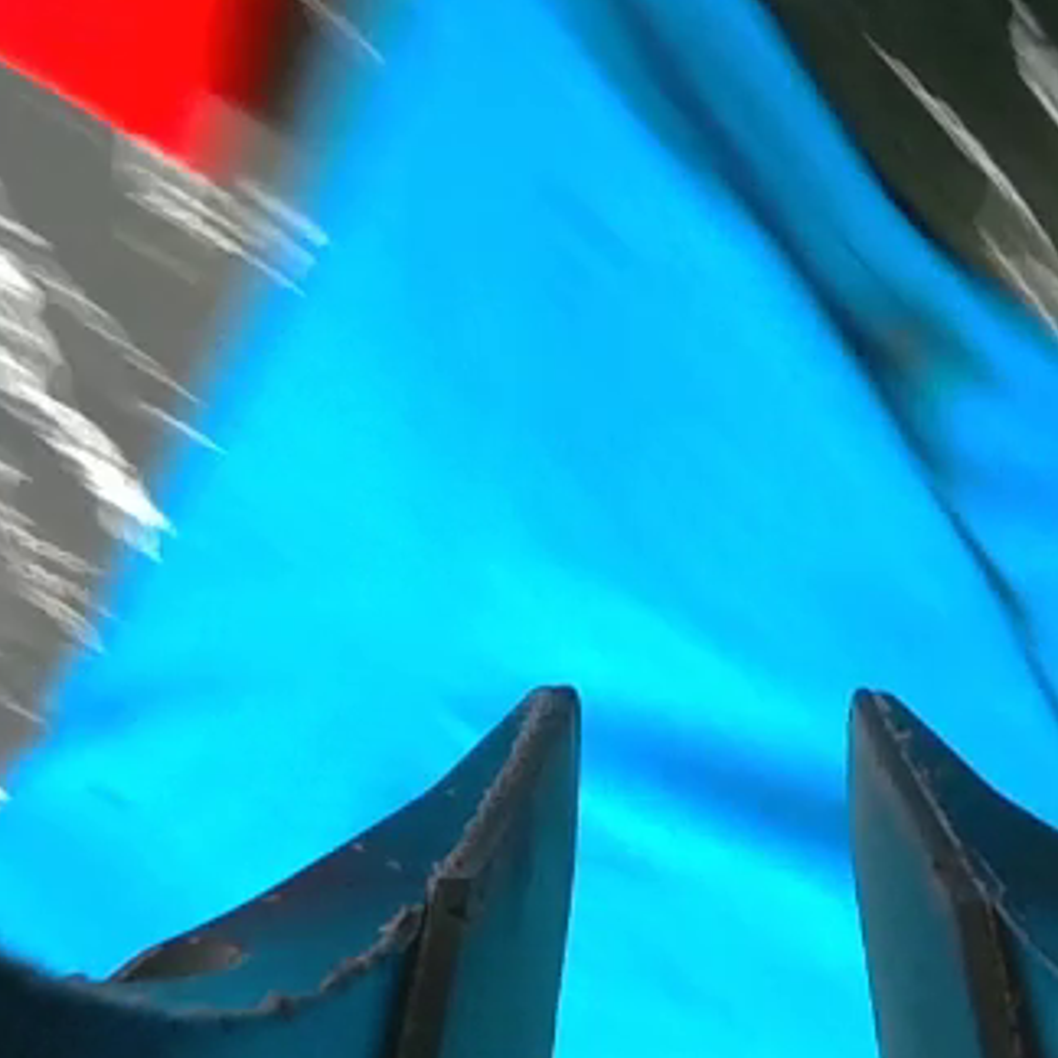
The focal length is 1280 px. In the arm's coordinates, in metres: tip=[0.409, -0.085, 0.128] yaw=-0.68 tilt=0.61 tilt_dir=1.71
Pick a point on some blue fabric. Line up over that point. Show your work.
Blue fabric: at (563, 426)
Going straight down, the gripper lands at: (994, 411)
Gap right in the image ≈ -0.096 m
Gap up in the image ≈ -0.017 m
Image right, in the arm's axes = (cos(yaw), sin(yaw)) = (cos(-0.68), sin(-0.68)) = (0.778, -0.629)
Image up, in the arm's axes = (-sin(yaw), cos(yaw)) = (0.629, 0.778)
Move = gap right × image right + gap up × image up = -0.096 × (0.778, -0.629) + (-0.017) × (0.629, 0.778) = (-0.085, 0.047) m
New position = tip + move = (0.409, -0.085) + (-0.085, 0.047) = (0.324, -0.038) m
Distance to move = √((-0.085)² + 0.047²) = 0.097 m
Already lined up (within 0.02 m)? 0.097 ≥ 0.02, so no
